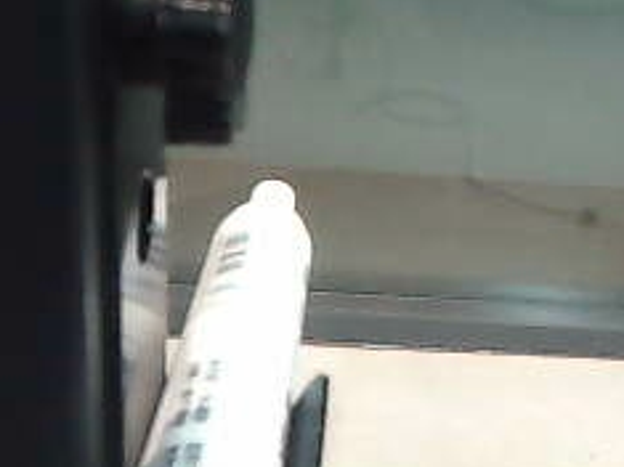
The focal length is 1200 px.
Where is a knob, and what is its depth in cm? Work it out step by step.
Position in the image: (181, 1)
Edge pixels: (112, 22), (250, 22)
Apparent size = 250 - 112 = 138 px
Real size ~ 1.2 cm
Distance from the camera = focal length * real size / apparent size = 1200 * 1.2 / 138 = 10.4 cm
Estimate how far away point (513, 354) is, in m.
1.791
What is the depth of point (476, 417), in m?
1.638
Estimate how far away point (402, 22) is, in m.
1.593
